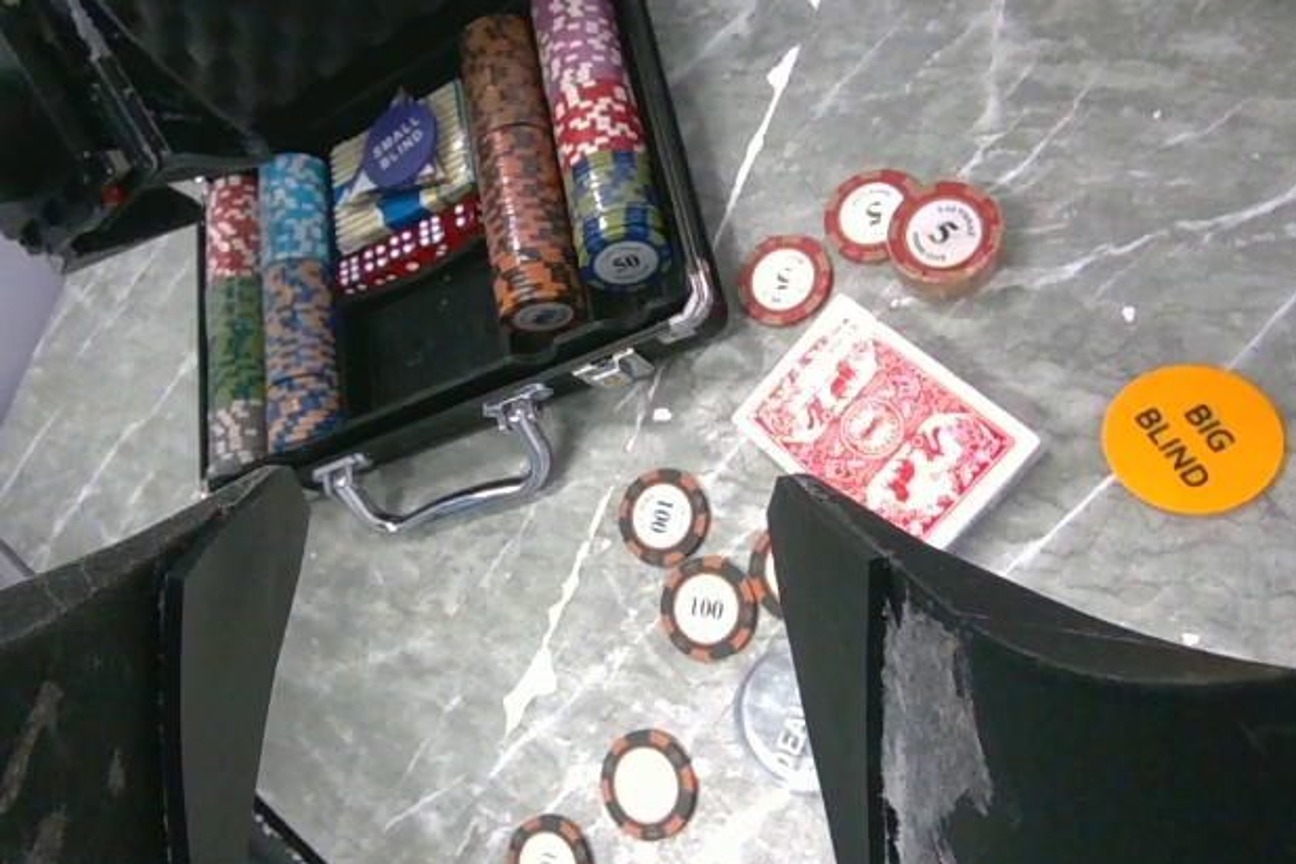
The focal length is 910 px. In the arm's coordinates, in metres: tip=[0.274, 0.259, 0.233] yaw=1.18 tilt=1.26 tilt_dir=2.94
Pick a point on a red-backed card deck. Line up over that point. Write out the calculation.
Red-backed card deck: pixel (858, 416)
Spot straight below the gripper: (867, 609)
Gap right in the image ≈ 0.008 m
Gap up in the image ≈ 0.067 m
Image right, in the arm's axes = (cos(yaw), sin(yaw)) = (cos(1.18), sin(1.18)) = (0.381, 0.925)
Image up, in the arm's axes = (-sin(yaw), cos(yaw)) = (-0.925, 0.381)
Move = gap right * image right + gap up * image up = 0.008 * (0.381, 0.925) + 0.067 * (-0.925, 0.381) = (-0.059, 0.033) m
Target = tip + move = (0.274, 0.259) + (-0.059, 0.033) = (0.215, 0.292) m
Length of the move = sqrt((-0.059)^2 + 0.033^2) = 0.068 m
Lined up to begin with (within 0.02 m)? 0.068 >= 0.02, so no
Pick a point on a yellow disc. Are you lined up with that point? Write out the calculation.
Yellow disc: pixel (1192, 426)
Spot straight below the gripper: (867, 609)
Gap right in the image ≈ 0.110 m
Gap up in the image ≈ 0.052 m
Image right, in the arm's axes = (cos(yaw), sin(yaw)) = (cos(1.18), sin(1.18)) = (0.381, 0.925)
Image up, in the arm's axes = (-sin(yaw), cos(yaw)) = (-0.925, 0.381)
Move = gap right * image right + gap up * image up = 0.110 * (0.381, 0.925) + 0.052 * (-0.925, 0.381) = (-0.006, 0.122) m
Target = tip + move = (0.274, 0.259) + (-0.006, 0.122) = (0.268, 0.381) m
Length of the move = sqrt((-0.006)^2 + 0.122^2) = 0.122 m
Lined up (within 0.02 m)? 0.122 >= 0.02, so no
